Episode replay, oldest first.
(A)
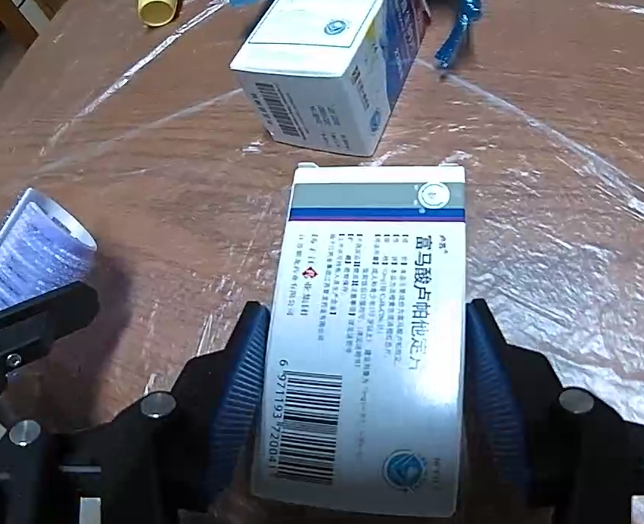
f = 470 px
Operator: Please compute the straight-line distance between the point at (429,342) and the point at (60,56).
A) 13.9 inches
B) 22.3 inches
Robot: A
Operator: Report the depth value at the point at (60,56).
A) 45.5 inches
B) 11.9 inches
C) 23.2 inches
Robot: B
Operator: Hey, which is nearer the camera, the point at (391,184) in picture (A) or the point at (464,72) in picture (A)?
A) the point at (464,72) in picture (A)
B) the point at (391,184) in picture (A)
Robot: B
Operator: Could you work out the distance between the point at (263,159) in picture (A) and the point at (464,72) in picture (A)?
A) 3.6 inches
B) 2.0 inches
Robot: A
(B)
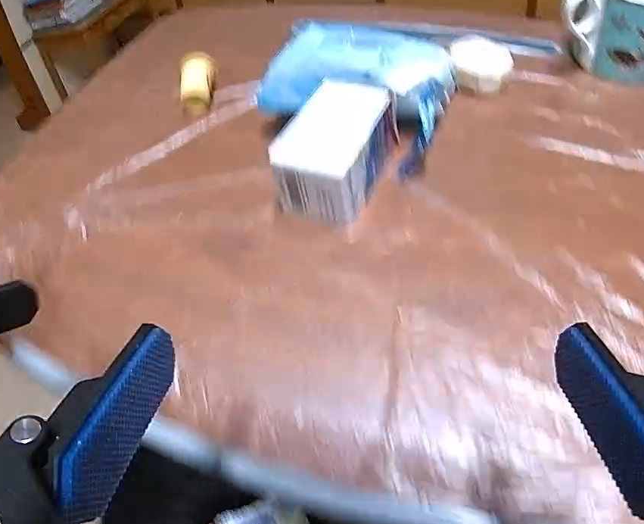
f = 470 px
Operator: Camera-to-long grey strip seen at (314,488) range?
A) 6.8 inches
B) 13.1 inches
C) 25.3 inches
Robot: A
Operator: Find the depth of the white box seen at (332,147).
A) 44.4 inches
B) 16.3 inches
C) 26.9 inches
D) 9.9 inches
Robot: D
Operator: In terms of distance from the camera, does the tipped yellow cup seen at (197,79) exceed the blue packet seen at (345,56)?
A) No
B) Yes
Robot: B
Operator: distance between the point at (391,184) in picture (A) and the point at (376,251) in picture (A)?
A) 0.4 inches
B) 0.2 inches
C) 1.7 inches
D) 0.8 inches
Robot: D
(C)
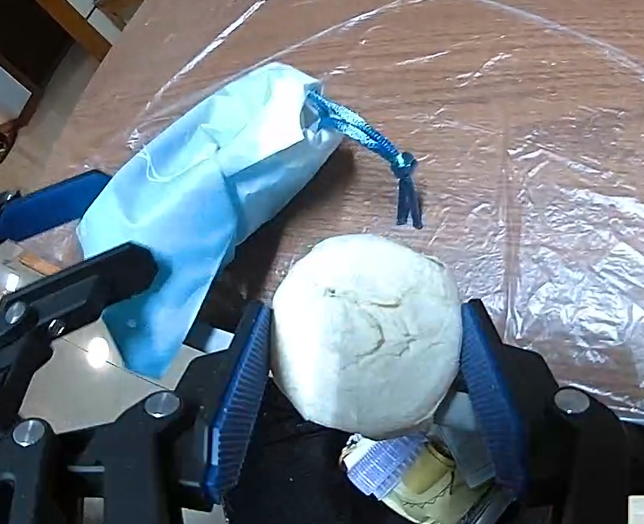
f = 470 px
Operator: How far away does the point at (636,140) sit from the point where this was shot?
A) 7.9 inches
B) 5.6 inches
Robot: B
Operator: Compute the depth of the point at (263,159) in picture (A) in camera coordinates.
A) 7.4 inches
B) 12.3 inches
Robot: A
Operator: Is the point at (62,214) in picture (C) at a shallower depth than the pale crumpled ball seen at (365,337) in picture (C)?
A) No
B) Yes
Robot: A
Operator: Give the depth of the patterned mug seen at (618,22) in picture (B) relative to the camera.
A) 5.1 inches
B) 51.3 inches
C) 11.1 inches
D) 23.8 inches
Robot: C
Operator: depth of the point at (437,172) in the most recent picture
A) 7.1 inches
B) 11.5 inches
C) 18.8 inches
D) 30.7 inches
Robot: A
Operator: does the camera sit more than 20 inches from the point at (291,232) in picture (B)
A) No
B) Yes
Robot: A
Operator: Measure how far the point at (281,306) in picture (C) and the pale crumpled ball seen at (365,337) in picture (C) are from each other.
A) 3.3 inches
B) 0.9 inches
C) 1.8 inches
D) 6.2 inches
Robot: B
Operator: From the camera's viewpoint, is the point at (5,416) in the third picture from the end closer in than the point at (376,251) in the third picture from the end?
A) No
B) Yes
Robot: A
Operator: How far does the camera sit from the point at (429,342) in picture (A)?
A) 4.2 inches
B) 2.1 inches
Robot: A
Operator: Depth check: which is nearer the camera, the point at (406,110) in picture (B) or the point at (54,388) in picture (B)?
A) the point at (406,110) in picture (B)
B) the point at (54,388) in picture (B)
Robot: B
